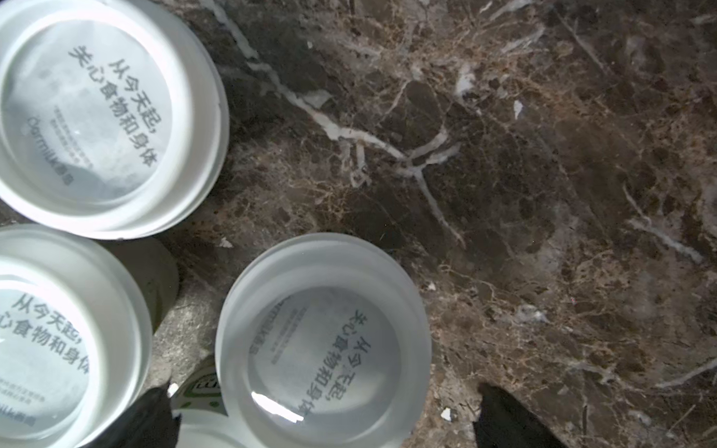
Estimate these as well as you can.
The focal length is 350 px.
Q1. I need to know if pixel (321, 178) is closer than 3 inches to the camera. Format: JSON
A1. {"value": false}

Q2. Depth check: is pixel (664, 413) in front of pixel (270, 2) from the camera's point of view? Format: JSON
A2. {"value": false}

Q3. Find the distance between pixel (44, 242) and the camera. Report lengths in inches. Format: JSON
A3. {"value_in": 3.9}

